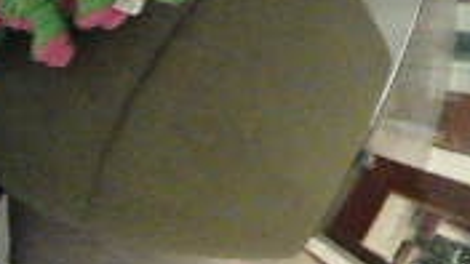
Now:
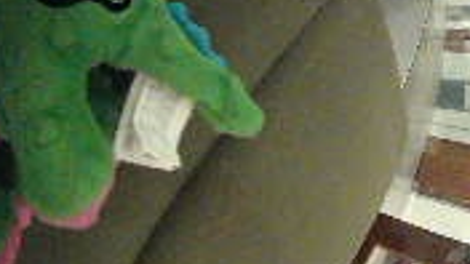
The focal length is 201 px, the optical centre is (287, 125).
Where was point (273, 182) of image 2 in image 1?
[222, 60]
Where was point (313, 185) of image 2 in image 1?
[264, 72]
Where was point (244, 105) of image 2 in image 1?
out of view
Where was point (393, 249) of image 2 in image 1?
[415, 199]
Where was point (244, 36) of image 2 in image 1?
out of view
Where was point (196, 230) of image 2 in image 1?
[164, 86]
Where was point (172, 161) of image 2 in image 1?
[138, 9]
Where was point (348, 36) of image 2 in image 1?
out of view
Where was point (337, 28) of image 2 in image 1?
out of view
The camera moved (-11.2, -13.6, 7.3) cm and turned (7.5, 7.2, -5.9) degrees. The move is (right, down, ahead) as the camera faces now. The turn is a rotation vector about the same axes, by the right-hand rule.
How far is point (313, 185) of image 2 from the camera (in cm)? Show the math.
In image 1: (264, 72)
Lens distortion: small
Without the rotation = (264, 72) rotated by (-7.5, -7.2, 5.9) degrees = (243, 95)
Shift in y = 95 - 185 = -90 px
Pixels from centre = 95 - 125 = -30 px
Depth = (focal length * move down - pixels from centre * move ahead) / shift = (201 * (-13.6) - (-30) * 7.3) / (-90) = (-2733.6 - (-219)) / (-90) = -2514.6 / (-90) = 27.9 cm
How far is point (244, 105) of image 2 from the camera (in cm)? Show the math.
In image 1: out of view, so can't triangulate
Estimated depth ≈ 10.0 cm
